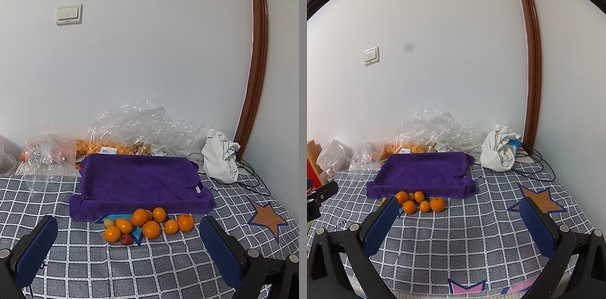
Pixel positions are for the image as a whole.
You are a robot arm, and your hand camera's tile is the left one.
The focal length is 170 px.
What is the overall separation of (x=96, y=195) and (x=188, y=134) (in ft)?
1.405

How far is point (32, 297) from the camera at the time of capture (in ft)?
0.494

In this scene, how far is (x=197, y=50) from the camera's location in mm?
582

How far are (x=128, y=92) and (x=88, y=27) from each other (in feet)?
0.973

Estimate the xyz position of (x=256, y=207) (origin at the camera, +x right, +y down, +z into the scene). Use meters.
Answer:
(0.358, 0.175, 0.456)

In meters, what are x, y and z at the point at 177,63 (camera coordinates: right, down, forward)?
(0.116, -0.333, 0.595)

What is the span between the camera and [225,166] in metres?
0.532

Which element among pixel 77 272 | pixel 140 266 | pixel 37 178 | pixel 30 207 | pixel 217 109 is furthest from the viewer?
pixel 217 109

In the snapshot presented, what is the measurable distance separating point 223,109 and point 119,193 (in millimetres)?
605

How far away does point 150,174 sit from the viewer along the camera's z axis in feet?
1.743

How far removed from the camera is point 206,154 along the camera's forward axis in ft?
2.023

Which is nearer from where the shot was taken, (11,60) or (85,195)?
(85,195)

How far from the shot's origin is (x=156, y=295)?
0.718 ft

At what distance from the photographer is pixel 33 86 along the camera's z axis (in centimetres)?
49.6

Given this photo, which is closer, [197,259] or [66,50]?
[197,259]

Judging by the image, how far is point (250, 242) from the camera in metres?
0.331

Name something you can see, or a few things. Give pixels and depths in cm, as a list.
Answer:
- oranges (150, 229): 32.9 cm
- purple towel-lined tray (138, 181): 49.4 cm

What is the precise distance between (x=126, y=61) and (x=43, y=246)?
608mm
